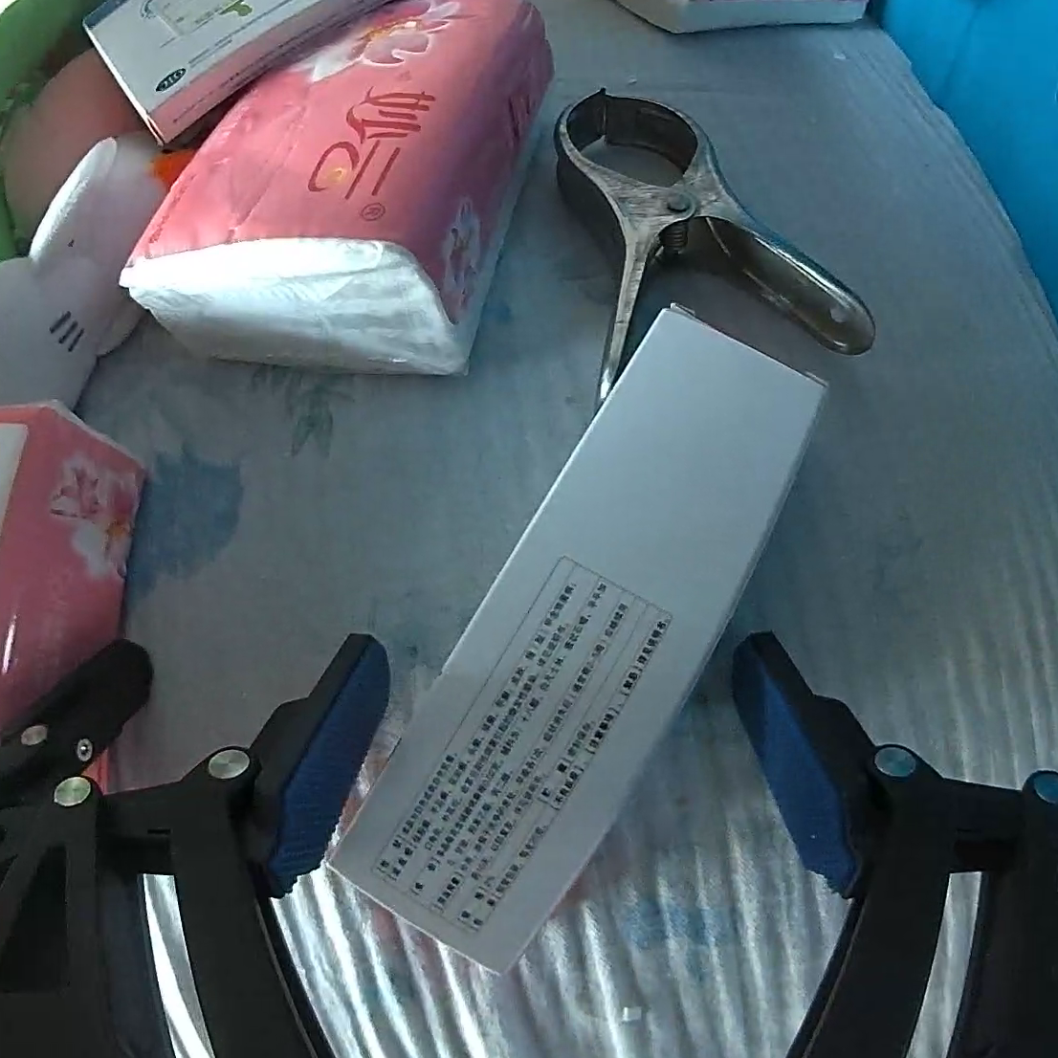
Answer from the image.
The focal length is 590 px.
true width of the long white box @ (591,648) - 39 mm
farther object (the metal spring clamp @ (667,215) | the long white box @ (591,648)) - the metal spring clamp
